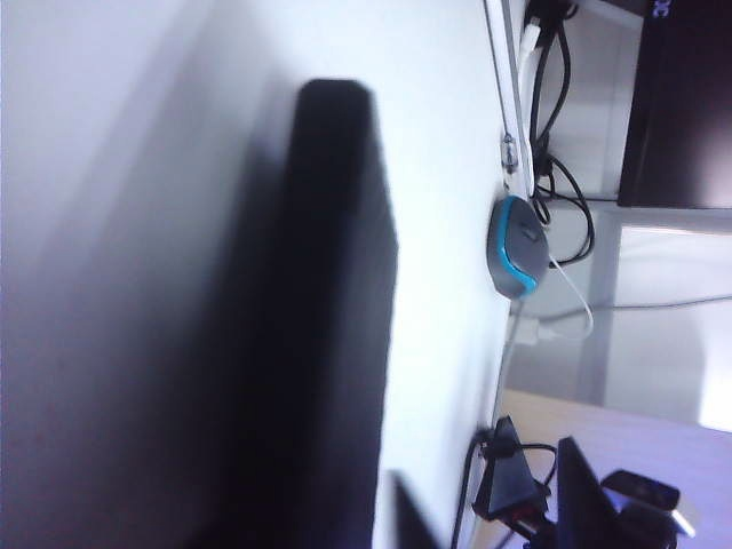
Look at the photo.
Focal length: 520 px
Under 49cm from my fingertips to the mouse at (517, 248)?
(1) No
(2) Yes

2

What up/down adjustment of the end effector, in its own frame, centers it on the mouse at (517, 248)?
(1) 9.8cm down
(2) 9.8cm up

1

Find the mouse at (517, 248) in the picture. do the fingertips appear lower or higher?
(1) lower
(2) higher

1

